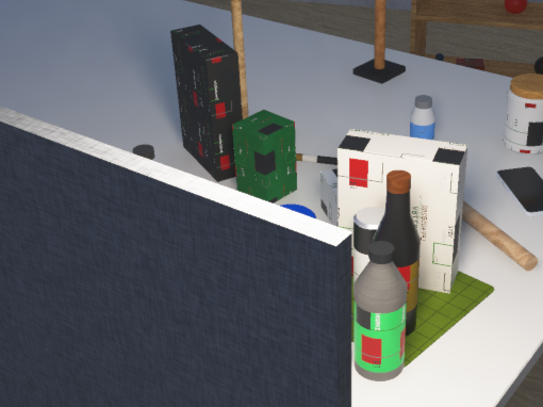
What's the spatial distance between the box at x=265, y=156 and the jar at x=530, y=113 (m)? Digits only.
0.48
Quick one: depth of the box at x=265, y=156 (m)? Digits only.
1.45
In this photo, does point x=374, y=278 lie less than 0.6 m from the point the shot was taken from?
no
